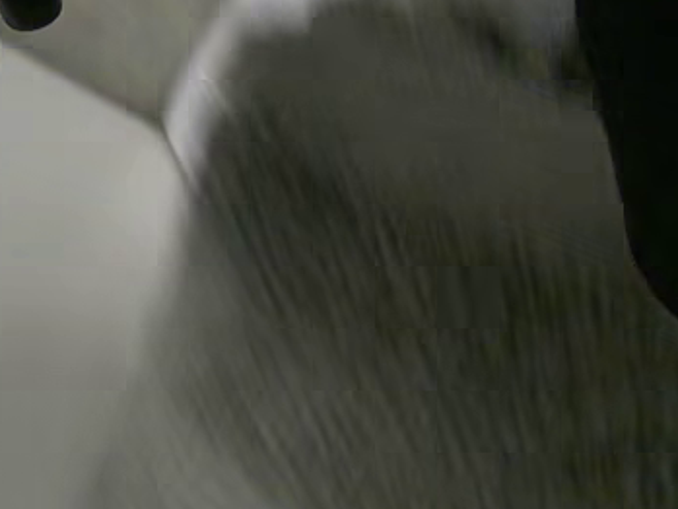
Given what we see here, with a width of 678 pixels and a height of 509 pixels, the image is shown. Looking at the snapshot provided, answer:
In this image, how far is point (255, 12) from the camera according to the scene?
504 mm

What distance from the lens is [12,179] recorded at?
0.426m

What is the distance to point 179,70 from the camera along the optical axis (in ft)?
1.912

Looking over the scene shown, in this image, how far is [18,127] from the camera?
0.458 m

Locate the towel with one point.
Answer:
[445,412]

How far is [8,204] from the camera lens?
40.6 centimetres

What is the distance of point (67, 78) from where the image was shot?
542 mm
